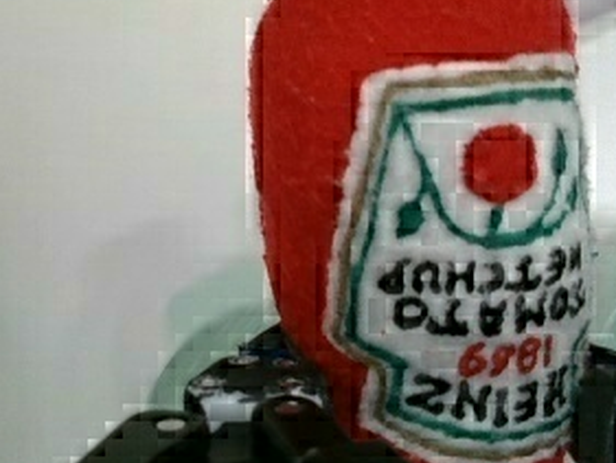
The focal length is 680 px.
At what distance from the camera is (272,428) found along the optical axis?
10.4cm

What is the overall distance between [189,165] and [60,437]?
192 millimetres

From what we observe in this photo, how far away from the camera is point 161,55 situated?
0.436 m

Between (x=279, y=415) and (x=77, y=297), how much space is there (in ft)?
1.159

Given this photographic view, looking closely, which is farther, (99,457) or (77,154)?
(77,154)

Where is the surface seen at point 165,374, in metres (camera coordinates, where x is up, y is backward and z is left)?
(-0.091, -0.428, 0.091)

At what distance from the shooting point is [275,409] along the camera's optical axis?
10.9 cm

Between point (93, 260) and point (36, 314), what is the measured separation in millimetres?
51

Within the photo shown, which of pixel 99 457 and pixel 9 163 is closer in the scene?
pixel 99 457

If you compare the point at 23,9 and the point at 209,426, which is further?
the point at 23,9

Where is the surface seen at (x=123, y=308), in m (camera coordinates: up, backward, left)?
(-0.049, -0.430, 0.118)

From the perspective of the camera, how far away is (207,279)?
431 millimetres

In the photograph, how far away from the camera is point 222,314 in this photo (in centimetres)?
43.0

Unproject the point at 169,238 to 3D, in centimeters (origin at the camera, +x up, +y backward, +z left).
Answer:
(-0.4, -43.2, 8.9)

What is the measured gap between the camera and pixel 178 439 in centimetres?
9.9

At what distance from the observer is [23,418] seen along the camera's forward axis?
0.429 metres

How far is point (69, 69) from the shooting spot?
0.432m

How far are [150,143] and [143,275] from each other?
8.5 cm

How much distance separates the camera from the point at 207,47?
440 mm

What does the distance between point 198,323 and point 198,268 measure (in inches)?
1.37

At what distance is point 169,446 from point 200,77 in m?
0.369
